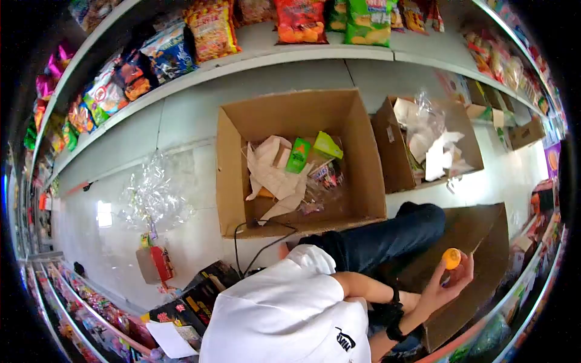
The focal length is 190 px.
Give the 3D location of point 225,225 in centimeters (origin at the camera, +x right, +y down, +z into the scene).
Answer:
(-20.1, 13.8, 54.5)

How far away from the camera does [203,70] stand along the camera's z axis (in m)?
0.481

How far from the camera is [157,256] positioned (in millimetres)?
855

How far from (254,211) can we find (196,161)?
1.698ft

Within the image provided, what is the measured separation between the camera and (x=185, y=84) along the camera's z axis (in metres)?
0.498

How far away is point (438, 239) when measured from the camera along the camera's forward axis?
0.408 meters

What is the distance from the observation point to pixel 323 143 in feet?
2.924

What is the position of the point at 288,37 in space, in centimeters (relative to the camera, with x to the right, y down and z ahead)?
(-0.3, -41.3, 41.5)

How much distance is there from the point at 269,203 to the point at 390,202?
0.640m

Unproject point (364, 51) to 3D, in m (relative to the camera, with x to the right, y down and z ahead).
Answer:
(0.236, -0.414, 0.447)

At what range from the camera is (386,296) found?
1.104ft

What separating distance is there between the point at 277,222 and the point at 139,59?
3.000 ft

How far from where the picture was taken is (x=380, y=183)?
51.6cm

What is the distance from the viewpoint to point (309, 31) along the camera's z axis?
398 millimetres

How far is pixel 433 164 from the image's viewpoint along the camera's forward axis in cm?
55.5
